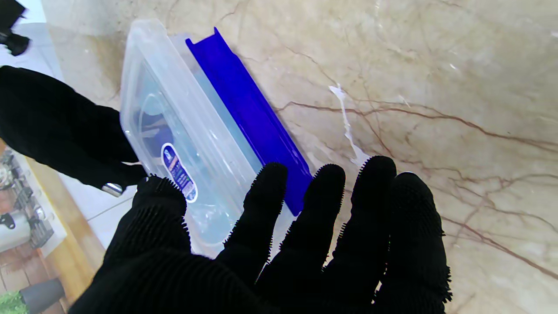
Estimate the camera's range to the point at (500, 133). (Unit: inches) about 4.5 inches
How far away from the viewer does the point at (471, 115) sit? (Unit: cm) about 12.1 centimeters
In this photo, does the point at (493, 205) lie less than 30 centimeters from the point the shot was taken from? yes
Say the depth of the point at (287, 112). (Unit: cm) about 20.1 centimeters
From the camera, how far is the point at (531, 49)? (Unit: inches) about 3.9 inches
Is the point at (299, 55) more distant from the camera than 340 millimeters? no
